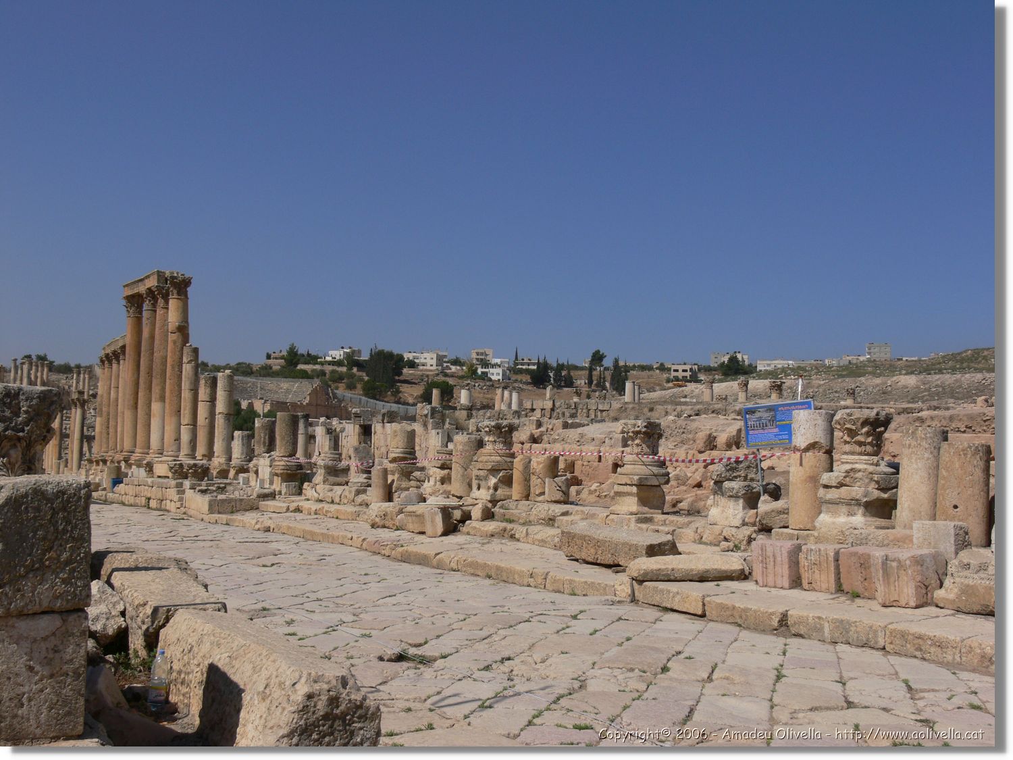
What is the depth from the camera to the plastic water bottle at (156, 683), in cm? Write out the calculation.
Edge pixels: (161, 648), (156, 711)
Actual span across the line of sight ≈ 32.9 cm
Span in the image = √((161 - 156)² + (711 - 648)²) = 63 px
Focal length ≈ 1130 px
Distance from the camera = focal length × actual span / span in the image = 1130 × 32.9 / 63 = 590.1 cm
